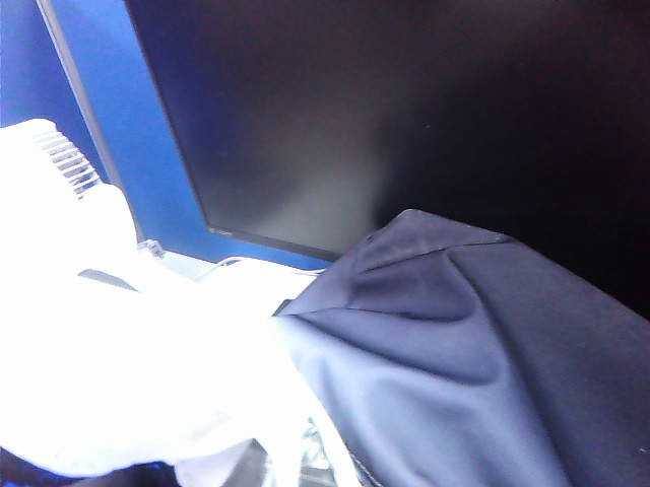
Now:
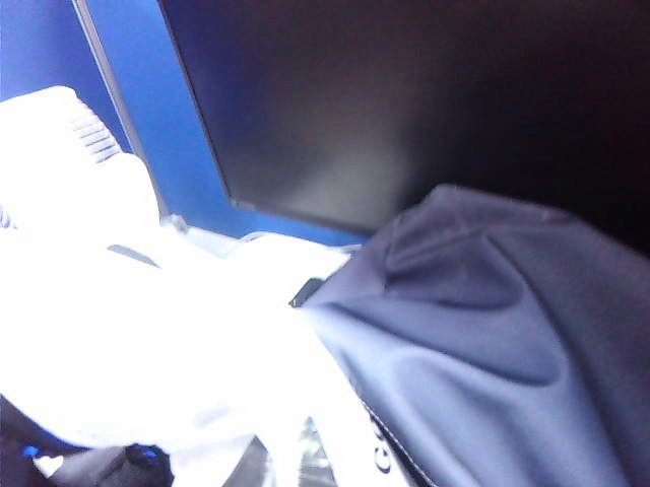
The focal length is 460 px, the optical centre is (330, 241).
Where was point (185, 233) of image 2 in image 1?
[160, 258]
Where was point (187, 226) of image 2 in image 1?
[163, 251]
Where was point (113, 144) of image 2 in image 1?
[93, 176]
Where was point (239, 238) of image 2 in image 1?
[215, 263]
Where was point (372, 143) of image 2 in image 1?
[341, 172]
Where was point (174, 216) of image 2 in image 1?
[149, 241]
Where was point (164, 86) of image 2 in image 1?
[141, 116]
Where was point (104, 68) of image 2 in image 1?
[81, 98]
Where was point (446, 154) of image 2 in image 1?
[408, 183]
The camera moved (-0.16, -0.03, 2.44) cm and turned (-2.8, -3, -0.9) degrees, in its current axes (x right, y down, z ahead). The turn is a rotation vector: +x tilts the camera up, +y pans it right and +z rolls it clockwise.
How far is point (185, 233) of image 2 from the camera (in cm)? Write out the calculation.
In image 1: (160, 258)
Lens distortion: small
Without the rotation = (160, 258) rotated by (2.8, 3, 0.9) degrees = (187, 233)
Shift in x = 187 - 185 = 2 px, too small to triangulate
Depth by eye ≈ 85.8 cm
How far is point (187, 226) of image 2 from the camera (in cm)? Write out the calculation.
In image 1: (163, 251)
Lens distortion: small
Without the rotation = (163, 251) rotated by (2.8, 3, 0.9) degrees = (190, 226)
Shift in x = 190 - 187 = 3 px, too small to triangulate
Depth by eye ≈ 87.7 cm
